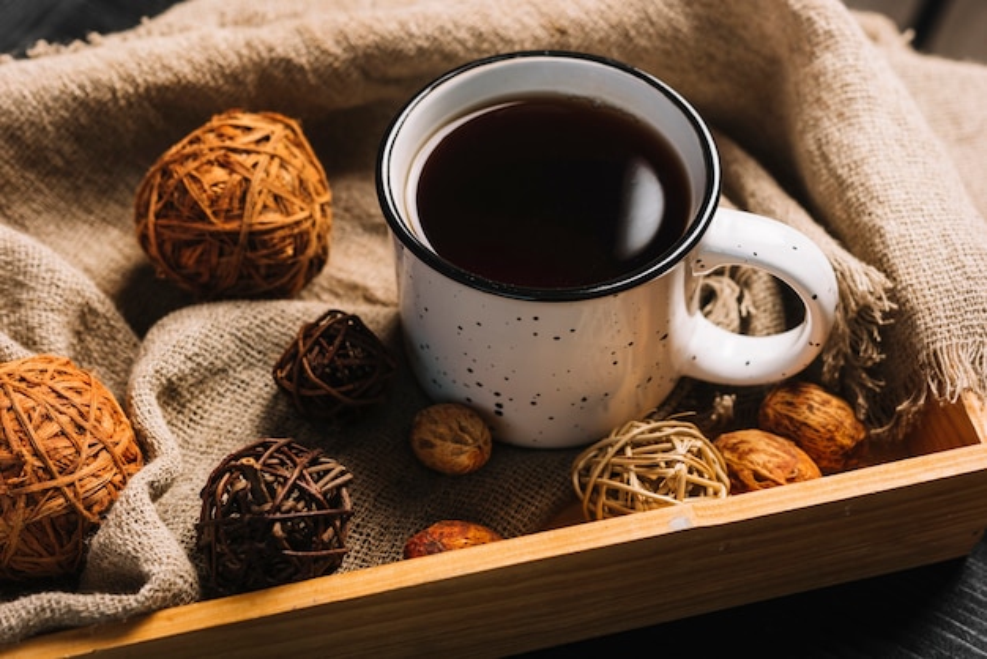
To grasp the mug rim, what opening width is needed?
A: 2.1 inches
B: 5.2 inches
C: 8.1 inches
D: 3.3 inches
Answer: D
Can the hand, opened 3 inches, get around the white enamel mug at column 595, row 323?
A: Yes
B: No
Answer: B
Jaw opening for the orange wicker ball at column 237, row 208?
A: 3.3 inches
B: 2.1 inches
Answer: B
What's the spatial distance between the white enamel mug at column 595, row 323 and the orange wicker ball at column 237, row 208?
A: 4.2 inches
B: 8.4 inches
Answer: A
